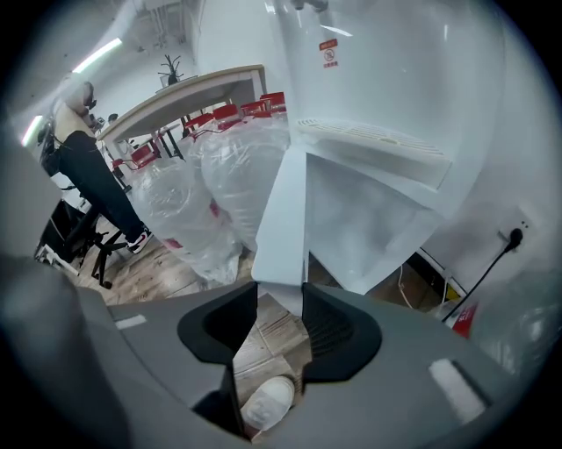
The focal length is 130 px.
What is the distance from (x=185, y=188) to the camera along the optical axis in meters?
0.32

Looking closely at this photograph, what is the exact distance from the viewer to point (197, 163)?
0.33 metres

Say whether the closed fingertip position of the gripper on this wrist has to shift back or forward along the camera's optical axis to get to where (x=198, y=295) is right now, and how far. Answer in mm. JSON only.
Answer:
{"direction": "back", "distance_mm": 47}

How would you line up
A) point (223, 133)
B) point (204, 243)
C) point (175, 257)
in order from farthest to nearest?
1. point (175, 257)
2. point (204, 243)
3. point (223, 133)

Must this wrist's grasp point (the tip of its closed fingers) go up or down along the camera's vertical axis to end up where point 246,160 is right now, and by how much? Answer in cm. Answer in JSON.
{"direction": "up", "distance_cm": 19.7}

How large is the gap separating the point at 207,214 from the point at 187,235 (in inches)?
3.74

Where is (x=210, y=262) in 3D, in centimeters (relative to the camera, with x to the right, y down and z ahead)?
(-28.7, 16.7, 48.3)

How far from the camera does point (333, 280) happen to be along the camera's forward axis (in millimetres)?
418

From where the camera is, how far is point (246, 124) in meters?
0.27

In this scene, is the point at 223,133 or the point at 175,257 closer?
the point at 223,133

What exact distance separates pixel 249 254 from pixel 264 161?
38.3 cm

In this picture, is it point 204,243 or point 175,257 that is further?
point 175,257

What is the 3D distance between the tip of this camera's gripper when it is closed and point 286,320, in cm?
38.8

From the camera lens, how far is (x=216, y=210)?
42.9 cm

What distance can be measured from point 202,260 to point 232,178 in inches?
13.86

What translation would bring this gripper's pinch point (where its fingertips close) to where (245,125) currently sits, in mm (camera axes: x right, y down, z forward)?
(-80, -281, 166)

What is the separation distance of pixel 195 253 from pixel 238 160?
0.37m

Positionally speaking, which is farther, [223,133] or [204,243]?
[204,243]

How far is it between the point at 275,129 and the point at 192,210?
31.5cm

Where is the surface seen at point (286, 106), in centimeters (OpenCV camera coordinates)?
(0.9, -22.2, 21.0)

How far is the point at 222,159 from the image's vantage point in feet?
0.94

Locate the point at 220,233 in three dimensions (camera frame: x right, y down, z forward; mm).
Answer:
(-223, 46, 458)

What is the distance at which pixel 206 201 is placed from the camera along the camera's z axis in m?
0.38

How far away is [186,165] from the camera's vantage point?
31.7 cm

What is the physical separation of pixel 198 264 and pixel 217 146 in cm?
44.4

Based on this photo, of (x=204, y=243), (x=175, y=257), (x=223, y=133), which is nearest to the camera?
(x=223, y=133)

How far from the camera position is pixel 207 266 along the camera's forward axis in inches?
19.10
